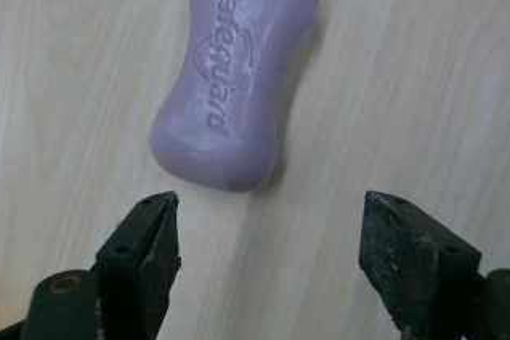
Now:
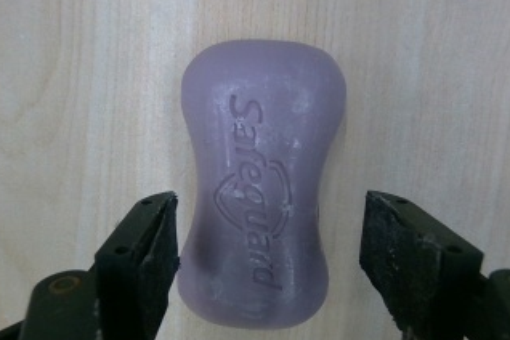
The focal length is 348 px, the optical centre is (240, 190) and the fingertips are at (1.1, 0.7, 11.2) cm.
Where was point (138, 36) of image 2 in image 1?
out of view
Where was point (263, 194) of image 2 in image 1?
[231, 54]
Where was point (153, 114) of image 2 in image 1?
[168, 13]
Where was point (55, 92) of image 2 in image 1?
out of view
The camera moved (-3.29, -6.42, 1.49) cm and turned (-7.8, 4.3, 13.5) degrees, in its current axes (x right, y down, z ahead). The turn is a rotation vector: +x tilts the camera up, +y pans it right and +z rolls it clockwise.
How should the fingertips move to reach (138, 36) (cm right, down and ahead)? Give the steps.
Same point in image 1: out of view, so can't triangulate
Estimated depth: about 12.6 cm
Right of the camera = (x - centre x) * depth / focal length = (138 - 240) * 12.6 / 348 = -3.7 cm
Down from the camera = (y - centre y) * depth / focal length = (36 - 190) * 12.6 / 348 = -5.6 cm
From the fingertips = (right, down, depth) - fingertips = (-3.7, -5.6, 12.6) - (1.1, 0.7, 11.2) = (-4.8, -6.3, 1.4) cm
Between the fingers? no
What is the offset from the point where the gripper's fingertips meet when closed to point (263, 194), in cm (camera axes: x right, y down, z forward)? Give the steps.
Same point in image 1: (231, 54)
Lens distortion: small
Corrected for the turn = (231, 54) rotated by (7.8, -4.3, -13.5) degrees = (164, 5)
Shift in y = 5 - 194 = -189 px
Pixels from centre = 5 - 190 = -185 px
Depth = (focal length * move down - pixels from centre * move ahead) / shift = (348 * (-6.42) - (-185) * 1.49) / (-189) = (-2234.16 - (-275.65)) / (-189) = -1958.51 / (-189) = 10.4 cm
Right of the camera = (x - centre x) * depth / focal length = (263 - 240) * 10.4 / 348 = 0.7 cm
Down from the camera = (y - centre y) * depth / focal length = (194 - 190) * 10.4 / 348 = 0.1 cm
From the fingertips = (right, down, depth) - fingertips = (0.7, 0.1, 10.4) - (1.1, 0.7, 11.2) = (-0.4, -0.6, -0.8) cm
Between the fingers? yes
